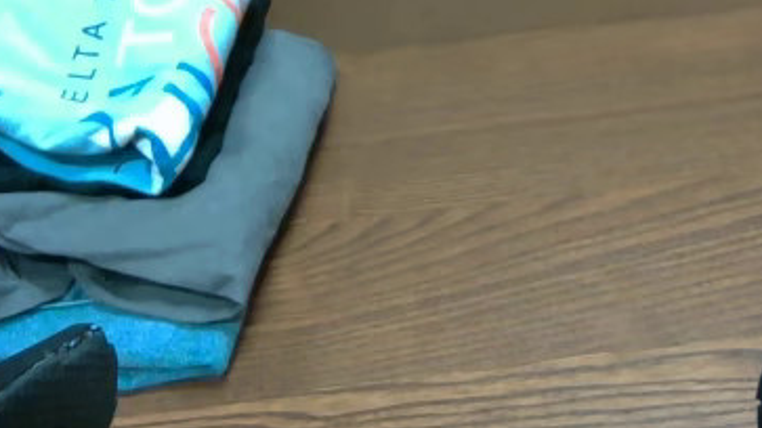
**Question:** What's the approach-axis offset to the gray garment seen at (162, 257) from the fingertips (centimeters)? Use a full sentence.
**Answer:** Depth-wise, along the approach, the gray garment seen at (162, 257) lies in front of the fingers by 18.0cm.

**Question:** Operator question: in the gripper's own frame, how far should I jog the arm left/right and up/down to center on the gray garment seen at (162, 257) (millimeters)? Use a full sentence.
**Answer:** Aligning the claw with the gray garment seen at (162, 257) in gripper coordinates takes 128mm left and 119mm down.

